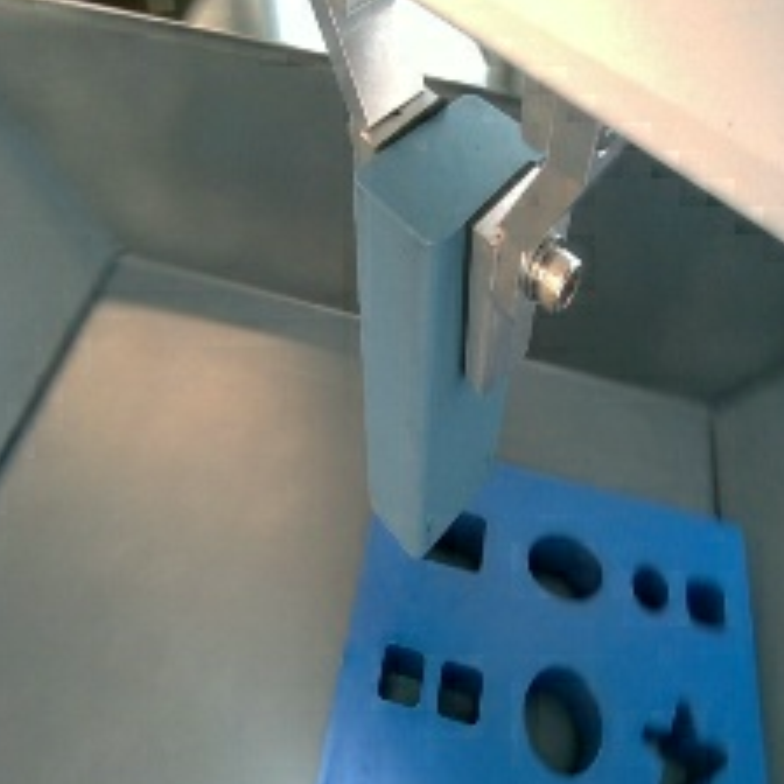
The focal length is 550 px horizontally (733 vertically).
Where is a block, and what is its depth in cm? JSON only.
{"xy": [432, 435], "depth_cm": 14.9}
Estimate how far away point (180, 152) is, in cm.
40.1
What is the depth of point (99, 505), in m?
0.39
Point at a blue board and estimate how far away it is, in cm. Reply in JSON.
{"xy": [565, 687], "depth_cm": 32.2}
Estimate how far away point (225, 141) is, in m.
0.39
